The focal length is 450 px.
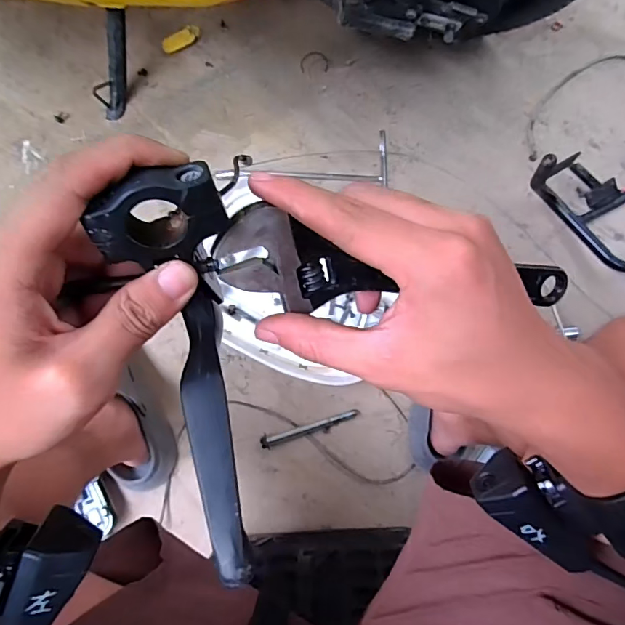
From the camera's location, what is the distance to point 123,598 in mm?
318

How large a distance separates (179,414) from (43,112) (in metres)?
0.562

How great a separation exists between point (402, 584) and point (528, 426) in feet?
0.801

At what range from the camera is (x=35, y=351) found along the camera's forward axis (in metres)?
0.161

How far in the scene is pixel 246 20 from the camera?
0.813 meters

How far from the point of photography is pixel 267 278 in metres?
0.202

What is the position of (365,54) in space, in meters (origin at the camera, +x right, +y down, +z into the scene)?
(0.094, -0.452, 0.797)

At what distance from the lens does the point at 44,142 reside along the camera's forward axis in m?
0.763

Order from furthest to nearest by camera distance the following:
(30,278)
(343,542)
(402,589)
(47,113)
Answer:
(47,113) → (343,542) → (402,589) → (30,278)

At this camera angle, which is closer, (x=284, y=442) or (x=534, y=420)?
(x=534, y=420)

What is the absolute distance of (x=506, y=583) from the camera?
291 millimetres

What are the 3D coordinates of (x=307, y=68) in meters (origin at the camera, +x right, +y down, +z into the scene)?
(-0.008, -0.427, 0.796)

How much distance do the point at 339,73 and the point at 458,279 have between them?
0.747m

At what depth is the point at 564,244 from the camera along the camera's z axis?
74.0 cm

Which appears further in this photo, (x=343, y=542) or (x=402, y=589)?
(x=343, y=542)

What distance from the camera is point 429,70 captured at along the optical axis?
0.798 meters

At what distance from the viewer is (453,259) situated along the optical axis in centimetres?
16.2

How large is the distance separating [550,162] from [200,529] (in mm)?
695

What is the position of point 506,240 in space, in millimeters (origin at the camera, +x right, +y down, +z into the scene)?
(319, -117, 745)

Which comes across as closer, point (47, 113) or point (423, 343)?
point (423, 343)

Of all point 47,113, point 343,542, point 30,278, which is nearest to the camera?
point 30,278

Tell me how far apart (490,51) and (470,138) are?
17.8 centimetres

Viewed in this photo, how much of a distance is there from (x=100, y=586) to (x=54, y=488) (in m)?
0.107
